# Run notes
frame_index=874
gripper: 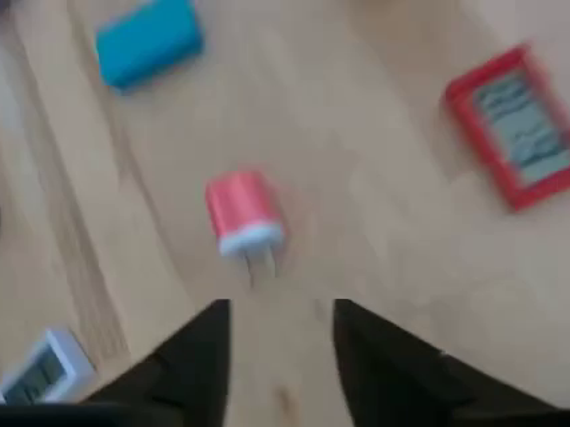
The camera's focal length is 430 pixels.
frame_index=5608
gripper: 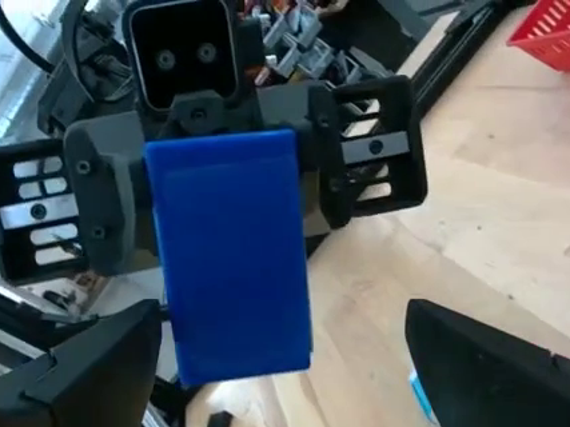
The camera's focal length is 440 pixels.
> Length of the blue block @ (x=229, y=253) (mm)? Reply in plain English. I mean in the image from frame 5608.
63 mm or so.
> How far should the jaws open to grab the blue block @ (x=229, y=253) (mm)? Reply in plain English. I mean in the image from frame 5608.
Looks like 36 mm.
